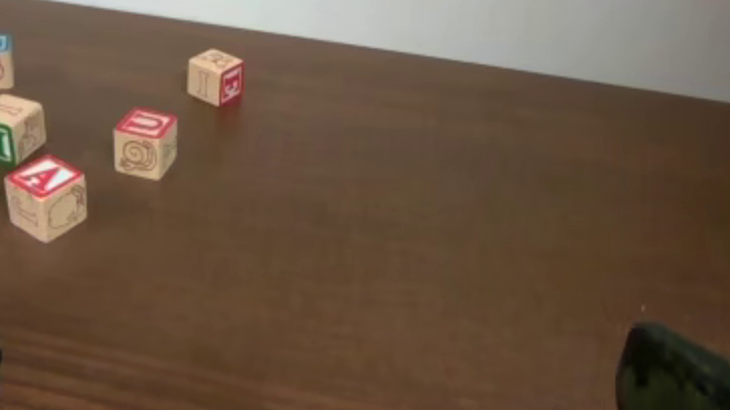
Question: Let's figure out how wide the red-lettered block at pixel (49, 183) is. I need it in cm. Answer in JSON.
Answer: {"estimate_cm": 4.6}

